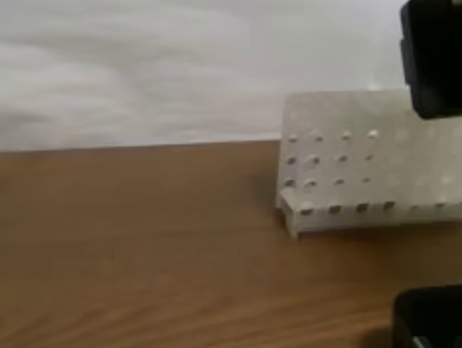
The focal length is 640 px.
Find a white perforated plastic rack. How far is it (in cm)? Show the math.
Position in the image: (378, 167)
Endpoints: (393, 92), (398, 224)
Size in the image = √((398 - 393)² + (224 - 92)²) = 132 px
True size ≈ 10.2 cm
Distance = focal length · true size / size in the image = 640 · 10.2 / 132 = 49.5 cm
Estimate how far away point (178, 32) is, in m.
0.578
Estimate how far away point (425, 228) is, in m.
0.500
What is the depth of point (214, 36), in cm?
58.6
